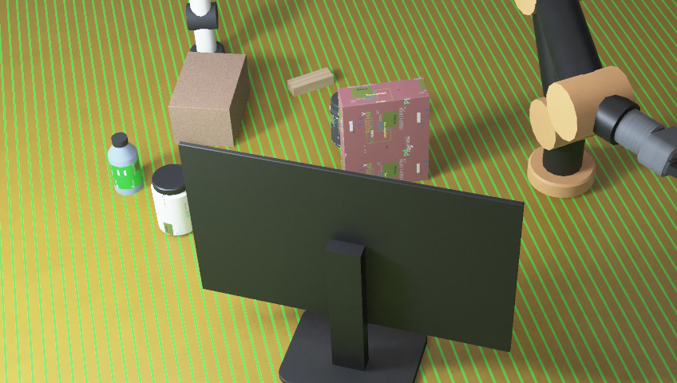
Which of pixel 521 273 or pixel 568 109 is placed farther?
pixel 521 273

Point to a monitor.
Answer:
[354,260]

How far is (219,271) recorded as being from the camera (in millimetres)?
1952

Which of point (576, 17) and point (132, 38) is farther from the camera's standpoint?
point (132, 38)

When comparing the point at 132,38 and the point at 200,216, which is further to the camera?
the point at 132,38

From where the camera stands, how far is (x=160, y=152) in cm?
240.3

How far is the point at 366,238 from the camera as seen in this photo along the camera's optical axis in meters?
1.795

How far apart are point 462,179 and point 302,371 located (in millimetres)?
550

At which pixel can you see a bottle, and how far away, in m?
(124, 165), 2.265 m

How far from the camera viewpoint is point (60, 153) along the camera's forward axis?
2.413 meters

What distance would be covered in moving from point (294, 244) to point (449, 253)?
0.245 meters

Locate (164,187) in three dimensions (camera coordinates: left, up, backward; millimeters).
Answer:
(311, 8, -2156)

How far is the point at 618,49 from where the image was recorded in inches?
102.04

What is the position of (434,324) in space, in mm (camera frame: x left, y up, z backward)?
(-150, -207, -1882)

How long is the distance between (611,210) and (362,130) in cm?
48.4

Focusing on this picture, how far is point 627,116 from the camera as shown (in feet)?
6.100

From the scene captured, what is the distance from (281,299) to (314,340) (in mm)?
116

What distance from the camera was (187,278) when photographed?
2.151 metres

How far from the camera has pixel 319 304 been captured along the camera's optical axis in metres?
1.933
